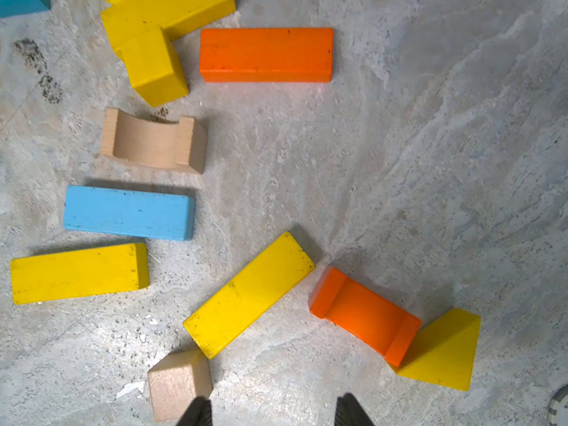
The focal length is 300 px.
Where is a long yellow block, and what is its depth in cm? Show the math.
Position in the image: (281, 265)
Endpoints: (195, 341), (301, 248)
Span in the image = √((301 − 195)² + (341 − 248)²) = 141 px
True span ≈ 9.0 cm
Distance = focal length × true span / span in the image = 300 × 9.0 / 141 = 19.1 cm
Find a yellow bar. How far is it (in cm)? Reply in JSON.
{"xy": [192, 0], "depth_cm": 20.8}
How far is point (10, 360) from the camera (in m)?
0.22
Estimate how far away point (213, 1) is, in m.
0.21
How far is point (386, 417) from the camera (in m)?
0.21
